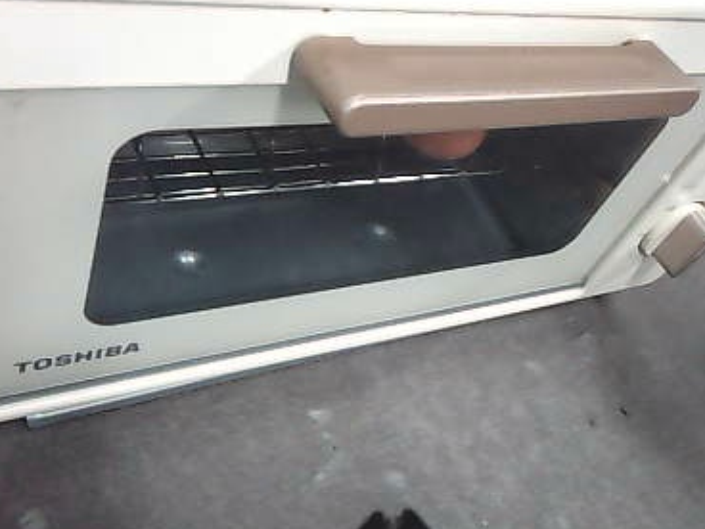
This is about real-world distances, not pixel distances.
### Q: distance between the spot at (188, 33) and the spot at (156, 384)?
Around 6.4 inches

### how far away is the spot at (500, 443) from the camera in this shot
Around 16.2 inches

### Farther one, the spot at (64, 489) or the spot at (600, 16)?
The spot at (64, 489)

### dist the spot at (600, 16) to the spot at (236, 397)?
Around 8.4 inches

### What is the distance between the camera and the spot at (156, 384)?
Around 13.2 inches

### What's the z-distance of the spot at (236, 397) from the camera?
Around 14.9 inches

